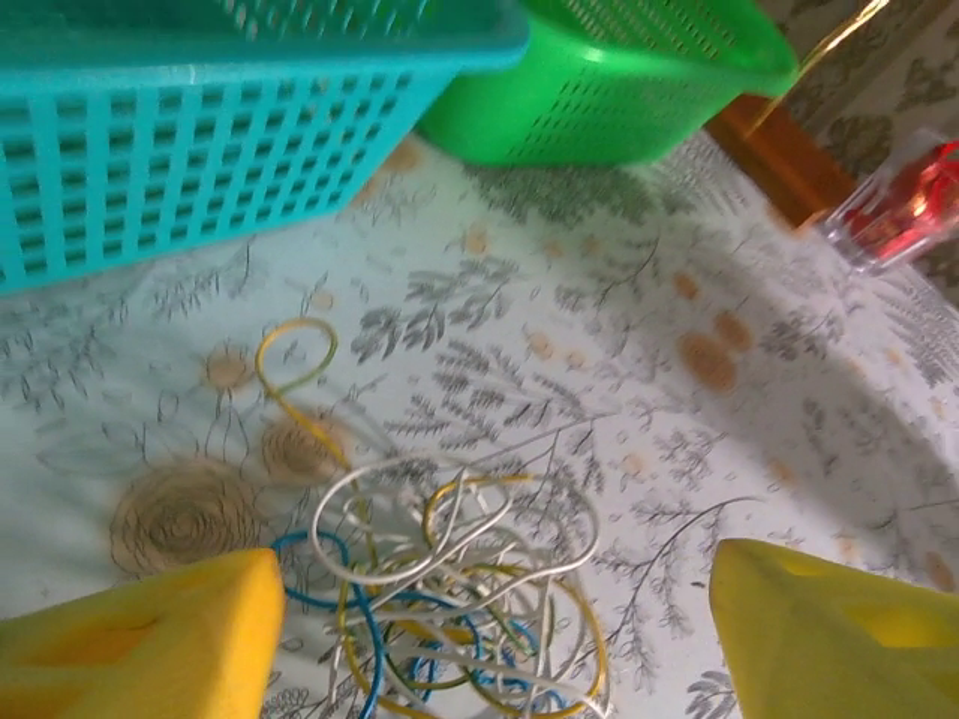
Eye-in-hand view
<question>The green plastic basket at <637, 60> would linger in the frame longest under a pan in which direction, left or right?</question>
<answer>right</answer>
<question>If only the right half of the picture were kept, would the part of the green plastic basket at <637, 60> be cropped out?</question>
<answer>no</answer>
